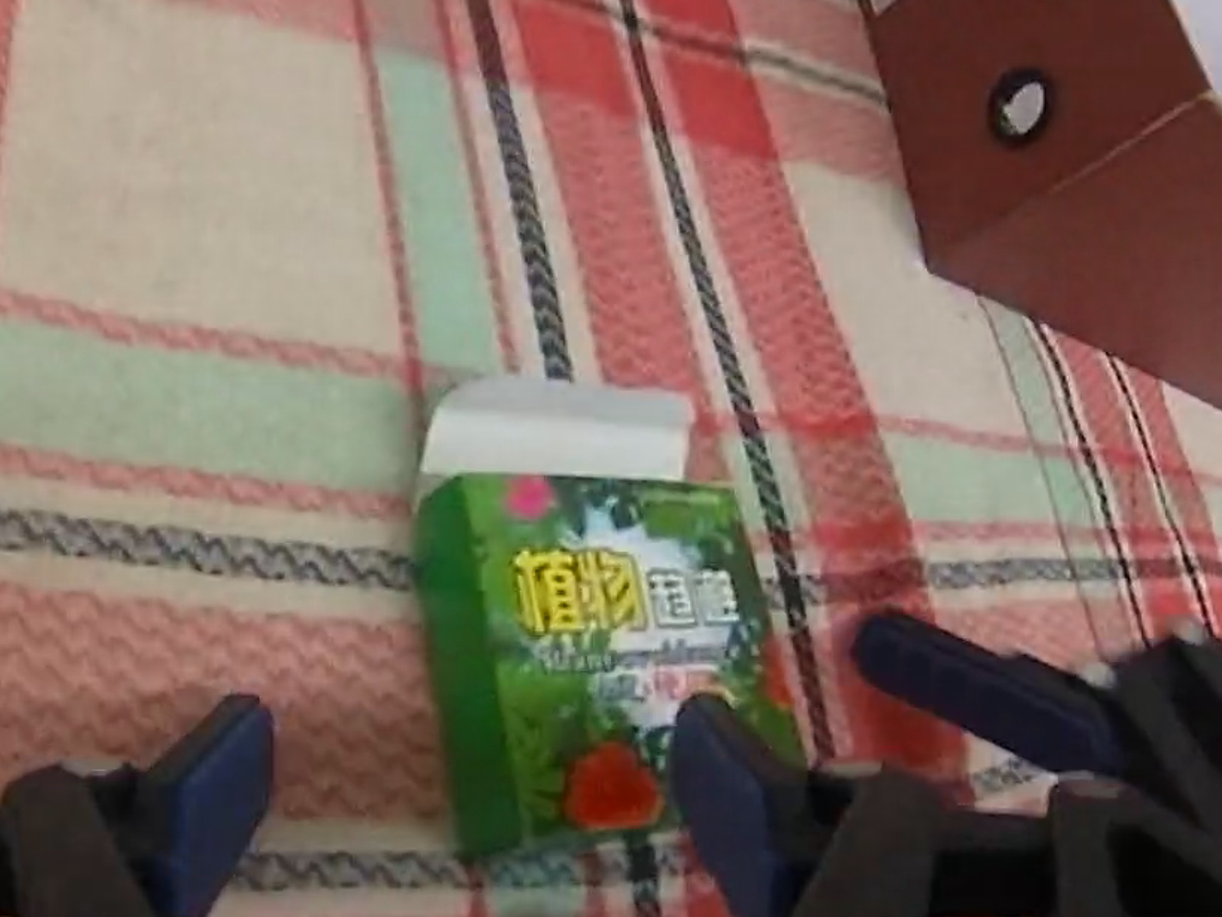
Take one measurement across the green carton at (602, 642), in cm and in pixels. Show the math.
Actual span: about 5.9 cm
Edges: (576, 479), (633, 834)
Span in the image = sqrt((633 - 576)^2 + (834 - 479)^2) = 360 px
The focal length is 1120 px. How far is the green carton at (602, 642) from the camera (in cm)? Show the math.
Depth = focal length * actual span / span in the image = 1120 * 5.9 / 360 = 18.4 cm
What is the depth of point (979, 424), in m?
0.291
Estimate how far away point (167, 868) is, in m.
0.096
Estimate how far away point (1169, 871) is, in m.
0.070
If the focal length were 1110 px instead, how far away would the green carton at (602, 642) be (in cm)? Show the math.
Depth = focal length * actual span / span in the image = 1110 * 5.9 / 360 = 18.2 cm
